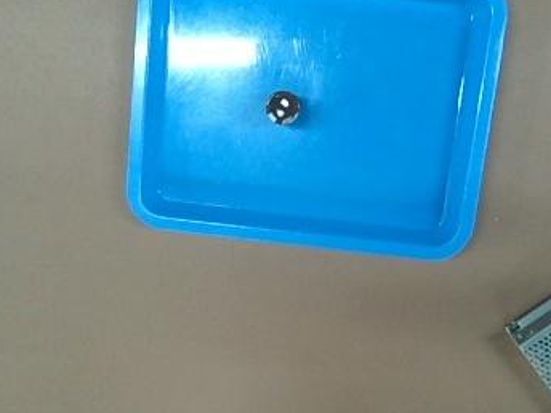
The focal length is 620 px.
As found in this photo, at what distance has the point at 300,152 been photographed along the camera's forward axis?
61.1cm

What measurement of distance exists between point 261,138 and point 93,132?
0.167 metres

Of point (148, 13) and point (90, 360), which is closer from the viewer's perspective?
point (148, 13)

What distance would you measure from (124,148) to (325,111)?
203mm

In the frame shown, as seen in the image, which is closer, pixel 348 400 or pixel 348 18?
pixel 348 18

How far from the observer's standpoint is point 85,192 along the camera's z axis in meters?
0.633

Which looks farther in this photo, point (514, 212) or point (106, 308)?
point (106, 308)

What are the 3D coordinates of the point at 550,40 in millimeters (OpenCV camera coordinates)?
(261, -157, 581)

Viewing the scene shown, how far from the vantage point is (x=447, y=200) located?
604 mm

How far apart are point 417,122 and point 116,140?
0.296 meters

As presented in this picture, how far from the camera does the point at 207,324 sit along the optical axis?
0.645 m

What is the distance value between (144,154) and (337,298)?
23.8 cm

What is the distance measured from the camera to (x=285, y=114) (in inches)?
22.18

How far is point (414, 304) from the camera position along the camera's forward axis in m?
0.627

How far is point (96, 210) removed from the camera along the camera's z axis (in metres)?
0.635

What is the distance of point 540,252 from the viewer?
611 millimetres

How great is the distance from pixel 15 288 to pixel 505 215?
0.507 metres

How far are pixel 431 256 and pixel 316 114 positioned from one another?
177mm

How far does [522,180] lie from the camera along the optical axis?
1.974 ft

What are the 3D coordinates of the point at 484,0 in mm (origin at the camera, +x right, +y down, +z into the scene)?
(188, -185, 554)

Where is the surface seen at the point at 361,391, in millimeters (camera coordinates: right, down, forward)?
(91, 195, 645)
